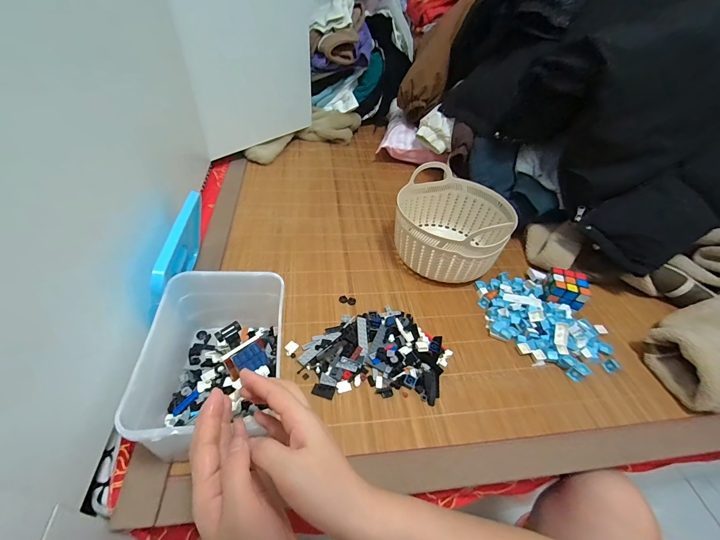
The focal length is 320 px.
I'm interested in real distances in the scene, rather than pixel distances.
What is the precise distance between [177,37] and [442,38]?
2.166ft

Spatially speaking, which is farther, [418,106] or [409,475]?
[418,106]

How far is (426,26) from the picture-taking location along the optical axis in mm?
1104

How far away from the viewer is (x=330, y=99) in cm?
105.8

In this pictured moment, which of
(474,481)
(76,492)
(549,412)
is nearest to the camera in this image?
(76,492)

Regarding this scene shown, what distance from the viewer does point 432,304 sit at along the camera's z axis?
24.05 inches

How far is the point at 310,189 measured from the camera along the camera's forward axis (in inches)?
33.64

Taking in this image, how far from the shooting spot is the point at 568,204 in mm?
680

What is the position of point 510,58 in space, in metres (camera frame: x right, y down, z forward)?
(0.367, -0.516, 0.790)

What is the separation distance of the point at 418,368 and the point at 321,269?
27.0 cm

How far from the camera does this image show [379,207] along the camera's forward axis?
0.823m

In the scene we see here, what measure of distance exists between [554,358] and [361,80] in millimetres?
973

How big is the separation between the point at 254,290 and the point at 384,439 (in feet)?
0.900

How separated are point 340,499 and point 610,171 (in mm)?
703

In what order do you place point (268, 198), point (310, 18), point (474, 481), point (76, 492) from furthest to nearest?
point (310, 18) > point (268, 198) > point (474, 481) > point (76, 492)

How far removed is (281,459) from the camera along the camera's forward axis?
240 mm

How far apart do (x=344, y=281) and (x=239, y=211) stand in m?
0.333

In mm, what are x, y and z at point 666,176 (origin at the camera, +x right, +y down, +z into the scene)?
(558, -171, 592)

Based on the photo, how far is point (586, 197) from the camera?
25.25 inches

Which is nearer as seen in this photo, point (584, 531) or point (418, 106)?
point (584, 531)

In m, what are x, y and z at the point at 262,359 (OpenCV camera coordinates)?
(-0.112, 0.102, 0.371)

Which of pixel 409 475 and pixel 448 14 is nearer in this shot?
pixel 409 475

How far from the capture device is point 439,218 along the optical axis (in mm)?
768
